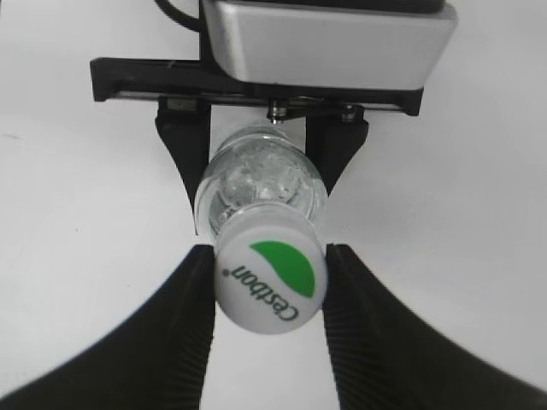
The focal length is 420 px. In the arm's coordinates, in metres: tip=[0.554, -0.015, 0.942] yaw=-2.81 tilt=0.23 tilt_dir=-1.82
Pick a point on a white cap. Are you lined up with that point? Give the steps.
White cap: at (269, 277)
Going straight down, the gripper lands at: (271, 277)
Offset right in the image ~ -0.002 m
Offset up in the image ~ 0.006 m
Image right, in the arm's axes = (cos(yaw), sin(yaw)) = (cos(-2.81), sin(-2.81)) = (-0.946, -0.326)
Image up, in the arm's axes = (-sin(yaw), cos(yaw)) = (0.326, -0.946)
Move = offset right * image right + offset up * image up = -0.002 * (-0.946, -0.326) + 0.006 * (0.326, -0.946) = (0.004, -0.005) m
Target = tip + move = (0.554, -0.015) + (0.004, -0.005) = (0.558, -0.020) m
Length of the move = sqrt(0.004**2 + (-0.005)**2) = 0.006 m
Lined up (within 0.02 m)? 0.006 < 0.02, so yes
